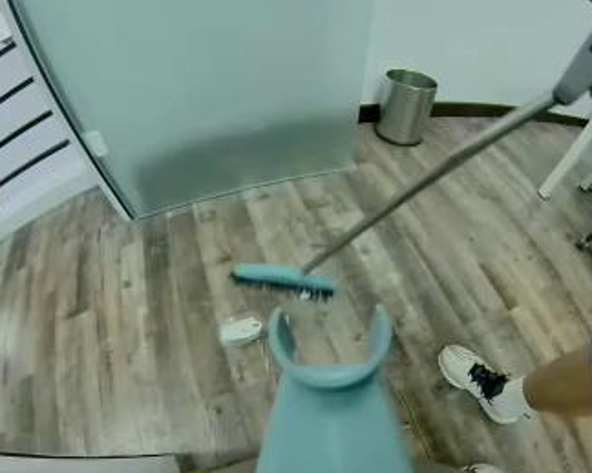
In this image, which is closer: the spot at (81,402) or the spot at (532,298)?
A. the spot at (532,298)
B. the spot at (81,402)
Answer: B
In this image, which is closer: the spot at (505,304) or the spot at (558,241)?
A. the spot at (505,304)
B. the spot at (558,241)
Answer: A
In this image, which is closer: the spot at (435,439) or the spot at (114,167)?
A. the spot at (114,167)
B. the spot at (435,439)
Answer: B
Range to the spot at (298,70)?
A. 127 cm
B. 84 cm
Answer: B
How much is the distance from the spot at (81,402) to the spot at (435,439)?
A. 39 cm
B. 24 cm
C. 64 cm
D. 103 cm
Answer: D
